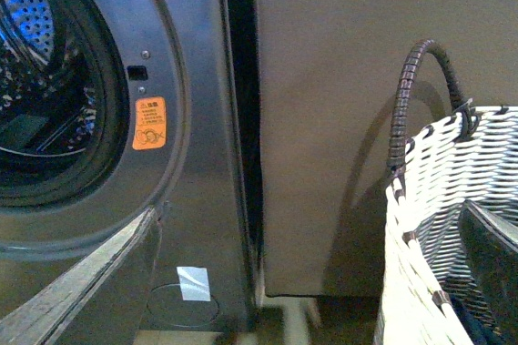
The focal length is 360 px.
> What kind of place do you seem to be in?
It looks like an indoor laundry area with large grey appliances.
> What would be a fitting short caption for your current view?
Woven basket beside an open front-loader
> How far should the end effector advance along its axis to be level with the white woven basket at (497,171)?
24.0 cm.
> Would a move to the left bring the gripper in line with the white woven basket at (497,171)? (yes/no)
No.
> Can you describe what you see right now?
A grey front-loading machine with an open round door and an orange sticker is on the left, and a black and white woven basket with a dark looped handle is on the right, with parts of a gripper at the lower edges.
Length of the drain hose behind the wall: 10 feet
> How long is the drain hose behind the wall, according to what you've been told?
10 feet
